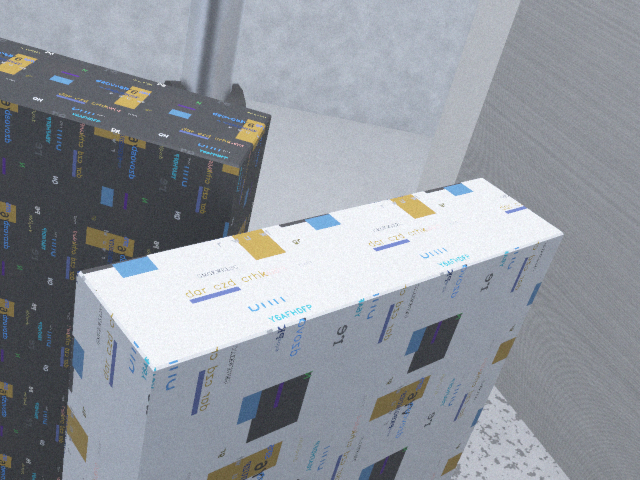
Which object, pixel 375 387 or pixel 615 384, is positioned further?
pixel 615 384

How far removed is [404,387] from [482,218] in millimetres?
82

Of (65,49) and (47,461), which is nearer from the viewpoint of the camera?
(47,461)

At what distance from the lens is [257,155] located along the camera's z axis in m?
0.337

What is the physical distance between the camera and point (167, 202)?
0.313 m

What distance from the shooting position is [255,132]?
32.7 centimetres

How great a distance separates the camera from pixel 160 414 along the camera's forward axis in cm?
24.5

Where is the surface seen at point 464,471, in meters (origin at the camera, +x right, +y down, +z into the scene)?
(0.112, 0.179, 0.614)

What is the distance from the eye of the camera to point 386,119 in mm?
3075

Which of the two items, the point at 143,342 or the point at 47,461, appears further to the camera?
the point at 47,461

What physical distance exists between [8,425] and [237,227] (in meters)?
0.165

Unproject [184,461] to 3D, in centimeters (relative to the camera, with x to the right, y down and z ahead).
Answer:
(-4.6, 7.5, 26.8)

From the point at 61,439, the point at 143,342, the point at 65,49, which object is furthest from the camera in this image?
the point at 65,49

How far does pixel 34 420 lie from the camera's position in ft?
1.284

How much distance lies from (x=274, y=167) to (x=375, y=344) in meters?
2.333

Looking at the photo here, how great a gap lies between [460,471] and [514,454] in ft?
0.186

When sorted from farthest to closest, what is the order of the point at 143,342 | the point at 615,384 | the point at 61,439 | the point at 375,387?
the point at 615,384
the point at 61,439
the point at 375,387
the point at 143,342

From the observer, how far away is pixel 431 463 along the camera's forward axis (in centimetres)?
41.7

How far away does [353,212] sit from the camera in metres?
0.333

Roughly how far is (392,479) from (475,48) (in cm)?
207.6

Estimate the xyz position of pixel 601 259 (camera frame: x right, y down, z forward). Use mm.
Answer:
(257, 18, 724)

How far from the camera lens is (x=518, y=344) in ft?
2.727

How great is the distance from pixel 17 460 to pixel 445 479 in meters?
0.230
